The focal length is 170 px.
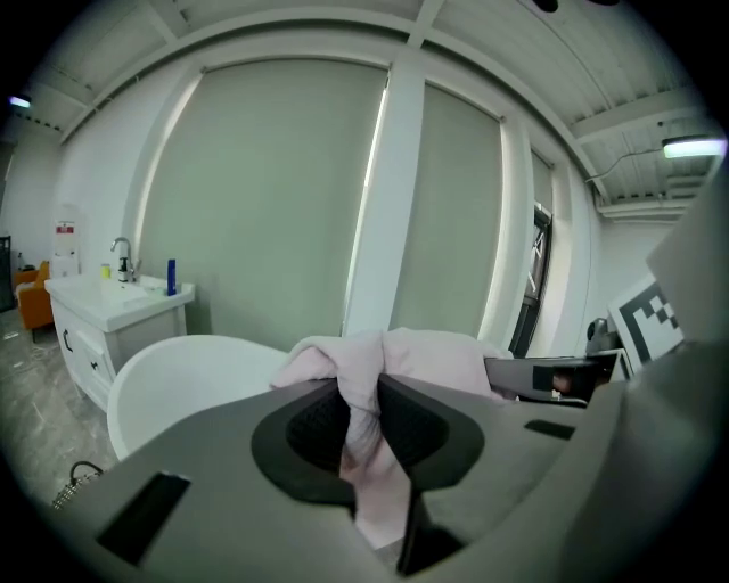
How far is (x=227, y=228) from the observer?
2.556ft

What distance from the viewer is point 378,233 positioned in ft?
2.54

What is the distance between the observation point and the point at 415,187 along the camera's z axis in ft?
2.95

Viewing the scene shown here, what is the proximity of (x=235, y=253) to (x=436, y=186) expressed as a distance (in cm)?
124.3

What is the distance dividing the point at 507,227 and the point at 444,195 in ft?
1.77

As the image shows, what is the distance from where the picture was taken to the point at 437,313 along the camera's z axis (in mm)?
1050

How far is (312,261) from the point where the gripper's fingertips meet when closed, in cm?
85.4

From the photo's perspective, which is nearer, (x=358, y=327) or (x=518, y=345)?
(x=358, y=327)

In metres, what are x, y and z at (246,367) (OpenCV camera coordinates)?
(-0.541, 0.349, 0.665)

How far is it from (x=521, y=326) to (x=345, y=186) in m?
2.08

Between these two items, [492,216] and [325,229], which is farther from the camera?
[492,216]

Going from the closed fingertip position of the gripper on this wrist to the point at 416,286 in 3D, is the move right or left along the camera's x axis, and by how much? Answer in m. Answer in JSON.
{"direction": "right", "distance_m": 0.301}

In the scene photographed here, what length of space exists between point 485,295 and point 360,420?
4.372 ft

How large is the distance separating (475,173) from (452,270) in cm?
72.5

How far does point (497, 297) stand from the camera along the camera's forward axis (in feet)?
3.40

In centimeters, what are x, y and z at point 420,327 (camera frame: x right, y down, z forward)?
(35.7, 22.7, 104.7)

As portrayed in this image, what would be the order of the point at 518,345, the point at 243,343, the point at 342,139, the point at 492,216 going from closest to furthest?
the point at 243,343, the point at 342,139, the point at 492,216, the point at 518,345

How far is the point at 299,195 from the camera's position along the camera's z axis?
2.678 feet

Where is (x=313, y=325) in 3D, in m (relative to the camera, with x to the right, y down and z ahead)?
(-0.285, 0.189, 0.939)

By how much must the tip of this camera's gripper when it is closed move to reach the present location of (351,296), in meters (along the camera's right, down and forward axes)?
(-0.069, -0.030, 0.691)

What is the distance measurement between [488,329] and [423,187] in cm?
106.1

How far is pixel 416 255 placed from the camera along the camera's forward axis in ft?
3.17

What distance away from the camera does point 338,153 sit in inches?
31.67

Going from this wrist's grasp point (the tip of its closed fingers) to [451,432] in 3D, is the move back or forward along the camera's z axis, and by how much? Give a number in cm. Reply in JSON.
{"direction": "back", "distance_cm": 5.8}

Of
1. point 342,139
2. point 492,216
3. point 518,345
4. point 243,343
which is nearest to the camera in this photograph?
point 243,343

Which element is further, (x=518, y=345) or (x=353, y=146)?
(x=518, y=345)

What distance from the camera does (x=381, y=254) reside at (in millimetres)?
789
